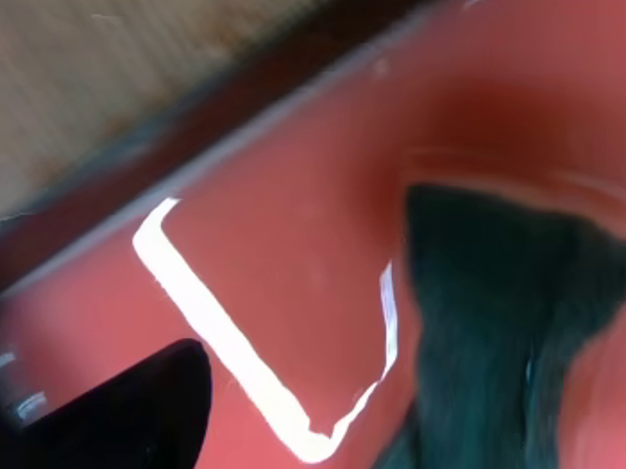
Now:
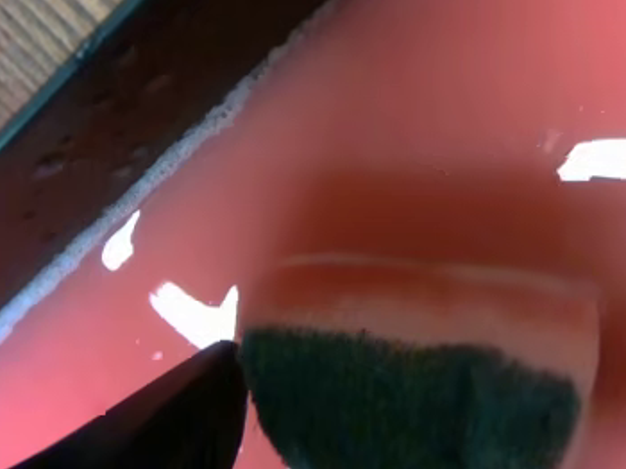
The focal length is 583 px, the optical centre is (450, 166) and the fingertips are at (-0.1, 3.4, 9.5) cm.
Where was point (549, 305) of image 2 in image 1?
[624, 205]
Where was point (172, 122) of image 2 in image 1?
[369, 24]
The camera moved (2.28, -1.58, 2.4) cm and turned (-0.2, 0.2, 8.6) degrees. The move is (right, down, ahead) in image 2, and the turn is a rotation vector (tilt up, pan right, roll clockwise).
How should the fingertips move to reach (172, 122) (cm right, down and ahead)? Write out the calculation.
Match in image 1: (369, 24)
Lens distortion: small
With the camera's turn undone = (369, 24) rotated by (0.2, -0.2, -8.6) degrees = (346, 36)
Disparity in x = 346 - 172 = 174 px
Pixels from centre = 346 - 450 = -104 px
Depth = (focal length * move right - pixels from centre * move ahead) / disparity = (583 * 2.28 - (-104) * 2.4) / 174 = (1329.24 - (-249.6)) / 174 = 1578.84 / 174 = 9.1 cm
Right of the camera = (x - centre x) * depth / focal length = (172 - 450) * 9.1 / 583 = -4.3 cm
Down from the camera = (y - centre y) * depth / focal length = (122 - 166) * 9.1 / 583 = -0.7 cm
Offset = (right, down, depth) - fingertips = (-4.3, -0.7, 9.1) - (-0.1, 3.4, 9.5) = (-4.2, -4.1, -0.4) cm
Would closing now pinch that exact spot? no
